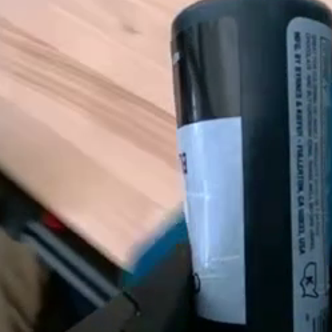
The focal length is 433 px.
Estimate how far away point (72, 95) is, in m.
0.259
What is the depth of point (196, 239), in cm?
8.1
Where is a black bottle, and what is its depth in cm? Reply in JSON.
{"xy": [252, 146], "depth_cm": 7.4}
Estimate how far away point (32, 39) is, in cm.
27.1
